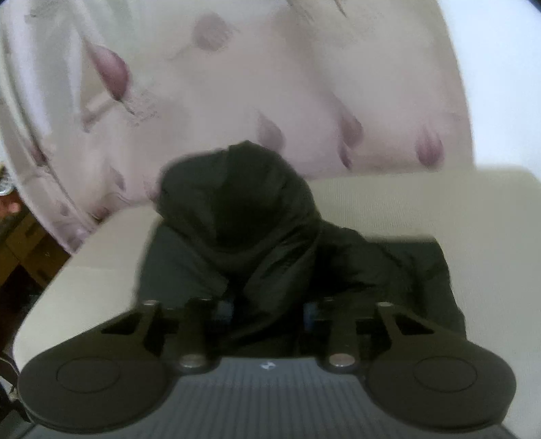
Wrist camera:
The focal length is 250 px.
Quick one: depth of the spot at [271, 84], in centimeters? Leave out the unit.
40.6
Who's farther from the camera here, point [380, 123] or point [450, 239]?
point [380, 123]
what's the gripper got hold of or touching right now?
It looks to be up against a piece of black fabric, though a firm grip isn't clear.
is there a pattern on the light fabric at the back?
Yes, pinkish petal-like shapes.
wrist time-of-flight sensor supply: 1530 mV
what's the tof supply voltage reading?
The ToF supply reads 1530 mV.
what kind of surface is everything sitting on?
A pale cream surface that looks like a bed or padded furniture.
